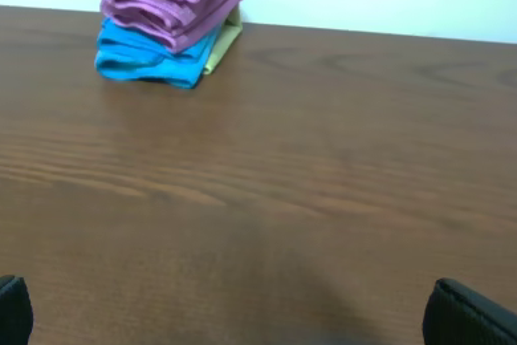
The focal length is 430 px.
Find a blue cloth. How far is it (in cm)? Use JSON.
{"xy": [134, 59], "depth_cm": 45.2}
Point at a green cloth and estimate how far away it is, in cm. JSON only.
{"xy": [223, 43], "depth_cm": 52.6}
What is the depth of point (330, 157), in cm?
37.7
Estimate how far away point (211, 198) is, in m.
0.34
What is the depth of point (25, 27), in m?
0.57
